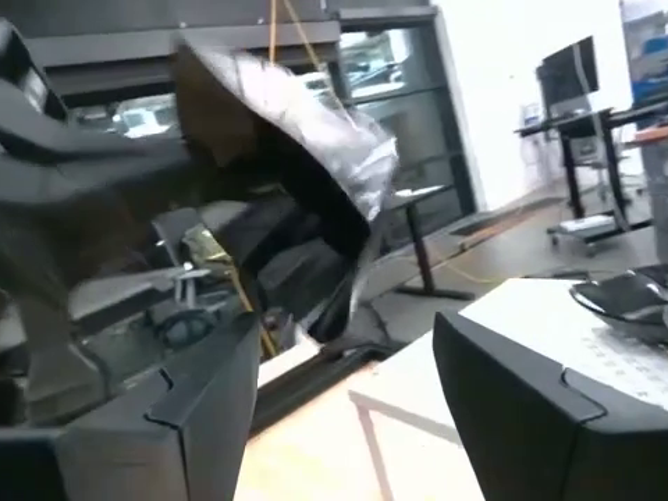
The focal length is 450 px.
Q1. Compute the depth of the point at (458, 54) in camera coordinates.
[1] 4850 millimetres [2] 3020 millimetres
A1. 1

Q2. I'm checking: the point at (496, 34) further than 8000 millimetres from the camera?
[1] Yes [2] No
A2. 2

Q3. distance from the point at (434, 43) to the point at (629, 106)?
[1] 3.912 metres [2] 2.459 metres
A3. 2

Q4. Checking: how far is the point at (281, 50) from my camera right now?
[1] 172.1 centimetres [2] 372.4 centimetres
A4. 2

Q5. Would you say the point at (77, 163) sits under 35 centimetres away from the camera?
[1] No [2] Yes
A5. 2

